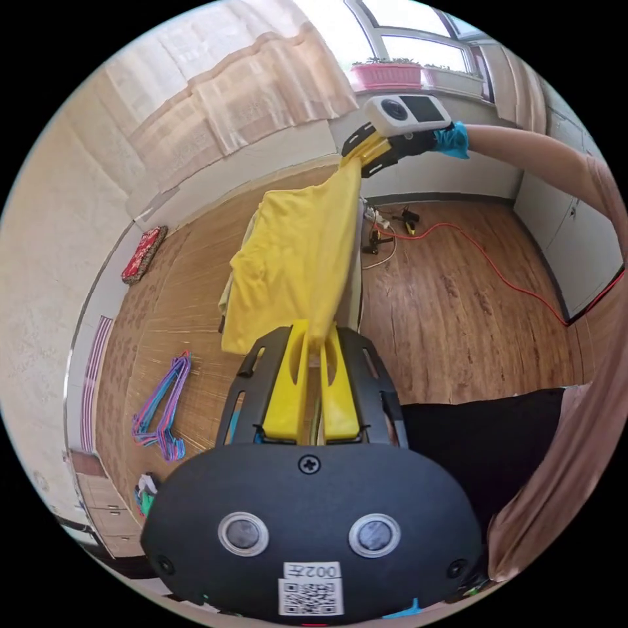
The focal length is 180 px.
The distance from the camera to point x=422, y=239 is 103.5 cm.
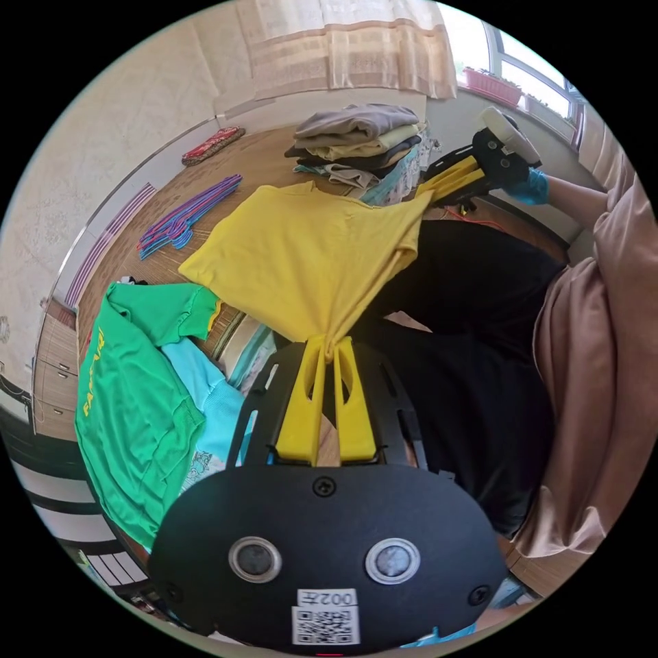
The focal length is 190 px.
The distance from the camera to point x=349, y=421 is 7.1 cm.
